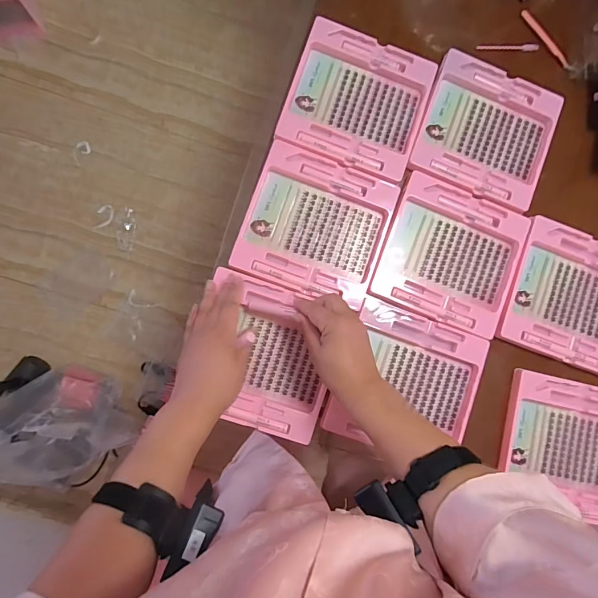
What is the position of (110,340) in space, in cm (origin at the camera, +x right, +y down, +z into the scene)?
(-60.6, 13.2, 130.8)

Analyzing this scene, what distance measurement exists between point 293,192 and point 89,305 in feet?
3.365

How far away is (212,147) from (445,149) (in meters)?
0.983

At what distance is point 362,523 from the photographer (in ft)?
1.083

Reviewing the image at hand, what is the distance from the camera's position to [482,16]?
0.670 meters

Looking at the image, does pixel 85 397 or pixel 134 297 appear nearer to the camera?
pixel 85 397

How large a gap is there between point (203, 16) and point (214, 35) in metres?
0.086

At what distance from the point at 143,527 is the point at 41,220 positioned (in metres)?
1.295

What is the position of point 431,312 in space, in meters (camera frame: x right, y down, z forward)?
(0.187, 0.020, 0.577)

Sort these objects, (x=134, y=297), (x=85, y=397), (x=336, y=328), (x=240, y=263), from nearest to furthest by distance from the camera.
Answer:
(x=336, y=328) < (x=240, y=263) < (x=85, y=397) < (x=134, y=297)

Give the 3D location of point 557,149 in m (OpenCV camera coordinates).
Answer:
(0.432, -0.251, 0.685)

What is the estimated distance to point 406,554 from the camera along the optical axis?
13.11 inches

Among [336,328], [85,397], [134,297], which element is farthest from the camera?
[134,297]

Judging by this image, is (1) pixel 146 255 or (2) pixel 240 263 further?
(1) pixel 146 255

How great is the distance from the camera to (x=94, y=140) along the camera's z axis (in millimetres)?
1373

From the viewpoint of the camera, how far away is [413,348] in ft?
1.896

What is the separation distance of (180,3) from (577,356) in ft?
5.464

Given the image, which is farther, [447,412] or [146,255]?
[146,255]

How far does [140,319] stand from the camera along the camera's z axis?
1318mm

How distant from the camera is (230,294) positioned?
0.490 metres

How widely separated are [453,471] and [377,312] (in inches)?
9.66

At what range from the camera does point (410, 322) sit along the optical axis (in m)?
0.571

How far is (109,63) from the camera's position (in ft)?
4.542
